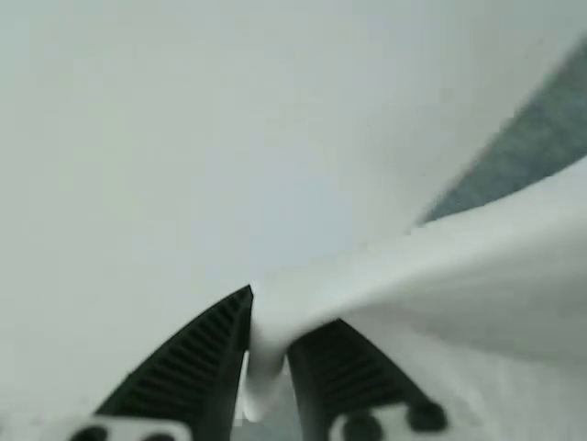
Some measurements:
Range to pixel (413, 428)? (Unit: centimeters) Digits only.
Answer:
7.2
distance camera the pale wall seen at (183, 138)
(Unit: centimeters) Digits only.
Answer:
27.1
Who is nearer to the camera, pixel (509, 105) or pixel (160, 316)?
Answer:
pixel (509, 105)
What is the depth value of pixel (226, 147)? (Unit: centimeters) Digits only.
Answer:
27.6
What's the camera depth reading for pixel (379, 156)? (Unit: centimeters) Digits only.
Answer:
29.7
